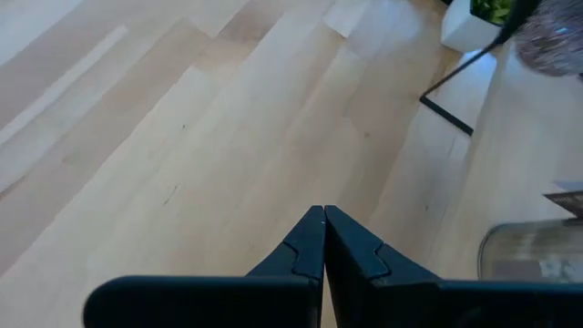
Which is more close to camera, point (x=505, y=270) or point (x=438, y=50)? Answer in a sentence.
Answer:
Checking point (x=505, y=270) against point (x=438, y=50), the one with less depth is point (x=505, y=270).
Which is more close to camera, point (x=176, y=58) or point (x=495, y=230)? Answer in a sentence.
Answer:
Checking point (x=176, y=58) against point (x=495, y=230), the one with less depth is point (x=495, y=230).
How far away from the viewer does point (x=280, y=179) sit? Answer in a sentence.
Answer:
From the viewpoint of this photo, point (x=280, y=179) is 344 millimetres away.
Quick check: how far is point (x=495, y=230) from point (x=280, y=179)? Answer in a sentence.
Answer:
The Euclidean distance from point (x=495, y=230) to point (x=280, y=179) measures 212 millimetres.
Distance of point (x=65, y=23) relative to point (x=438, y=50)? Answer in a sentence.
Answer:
distance from point (x=438, y=50) to point (x=65, y=23) is roughly 512 millimetres
